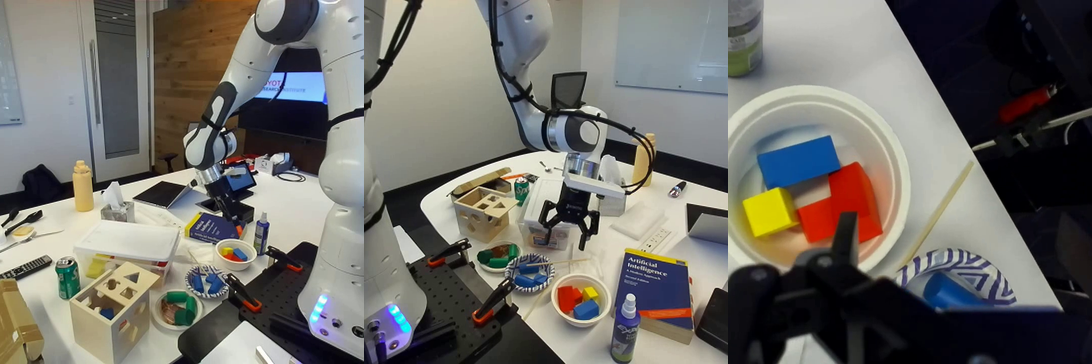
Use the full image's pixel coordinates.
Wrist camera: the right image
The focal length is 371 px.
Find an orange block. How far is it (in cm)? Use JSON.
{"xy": [816, 220], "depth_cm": 29.9}
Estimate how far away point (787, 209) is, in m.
0.285
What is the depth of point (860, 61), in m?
0.368
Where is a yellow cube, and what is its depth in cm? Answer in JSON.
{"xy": [766, 211], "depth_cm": 28.2}
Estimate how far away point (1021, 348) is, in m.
0.084
